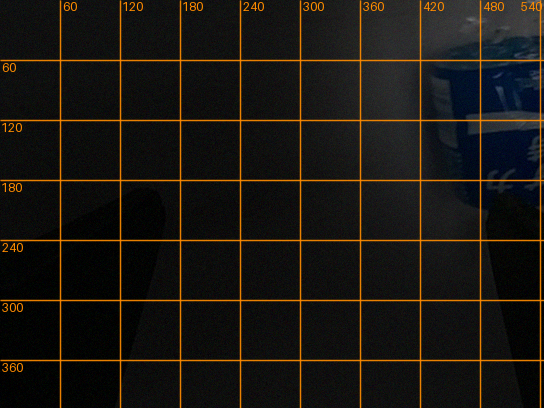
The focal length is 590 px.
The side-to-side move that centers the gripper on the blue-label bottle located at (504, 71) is 73 mm to the right.
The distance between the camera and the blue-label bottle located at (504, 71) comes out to 249 mm.
